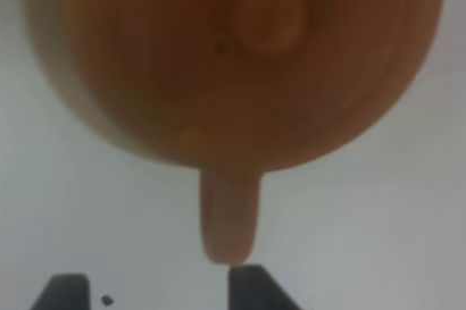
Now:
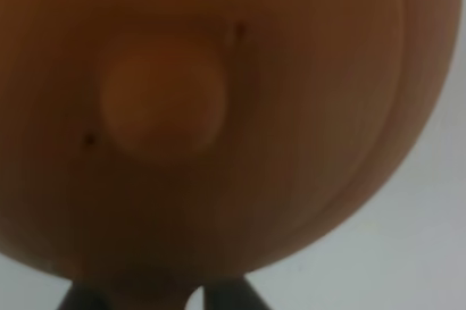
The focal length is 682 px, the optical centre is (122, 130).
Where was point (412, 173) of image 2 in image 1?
[420, 146]
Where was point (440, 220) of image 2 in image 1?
[441, 185]
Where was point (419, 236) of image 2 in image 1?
[425, 197]
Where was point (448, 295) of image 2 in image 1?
[447, 248]
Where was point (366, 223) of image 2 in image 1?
[384, 183]
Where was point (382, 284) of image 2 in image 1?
[395, 234]
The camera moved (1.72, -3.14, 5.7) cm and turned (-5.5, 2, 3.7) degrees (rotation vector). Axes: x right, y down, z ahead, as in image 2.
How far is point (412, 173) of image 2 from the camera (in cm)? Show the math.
In image 1: (420, 146)
Lens distortion: small
Without the rotation = (420, 146) rotated by (5.5, -2, -3.7) degrees = (391, 62)
Disparity in y = 62 - 173 = -111 px
Pixels from centre = 62 - 130 = -68 px
Depth = (focal length * move down - pixels from centre * move ahead) / disparity = (682 * (-3.14) - (-68) * 5.7) / (-111) = (-2141.48 - (-387.6)) / (-111) = -1753.88 / (-111) = 15.8 cm
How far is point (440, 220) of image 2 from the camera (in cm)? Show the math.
In image 1: (441, 185)
Lens distortion: small
Without the rotation = (441, 185) rotated by (5.5, -2, -3.7) degrees = (413, 100)
Disparity in y = 100 - 220 = -120 px
Pixels from centre = 100 - 130 = -30 px
Depth = (focal length * move down - pixels from centre * move ahead) / disparity = (682 * (-3.14) - (-30) * 5.7) / (-120) = (-2141.48 - (-171)) / (-120) = -1970.48 / (-120) = 16.4 cm
